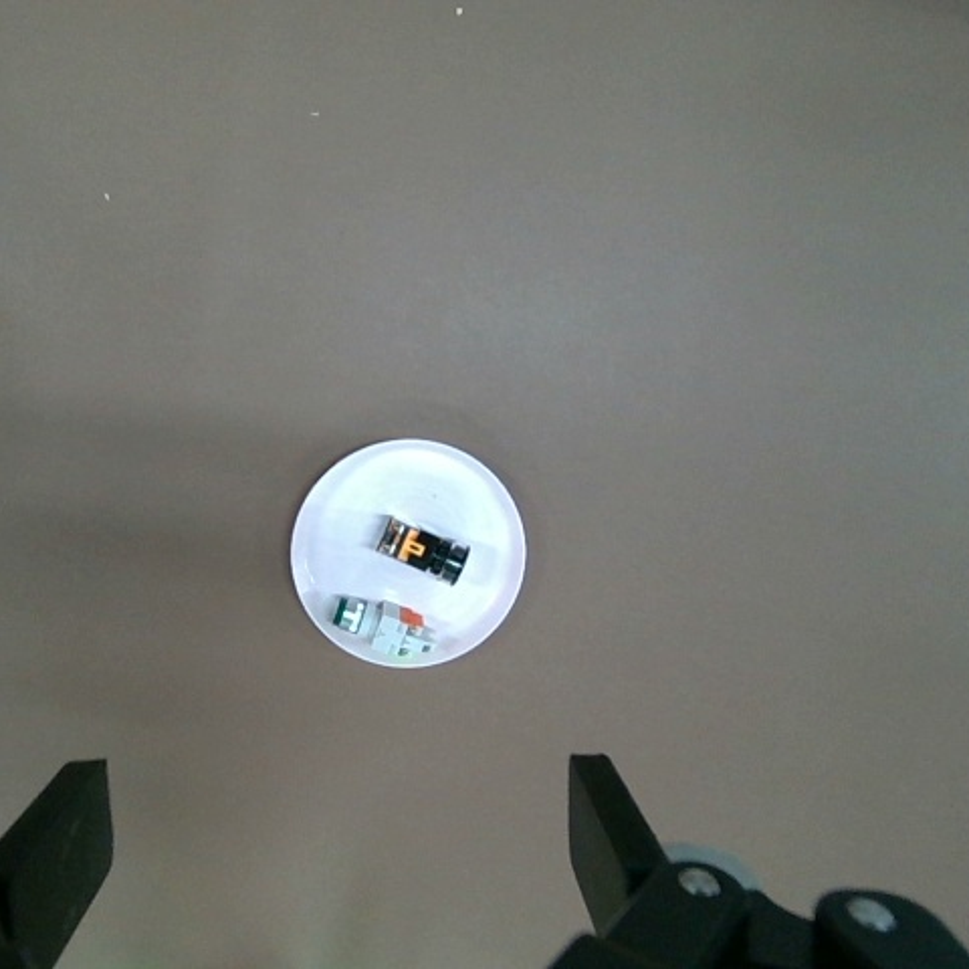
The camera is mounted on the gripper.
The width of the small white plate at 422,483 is 0.186 m.
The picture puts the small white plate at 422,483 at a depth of 0.620 m.
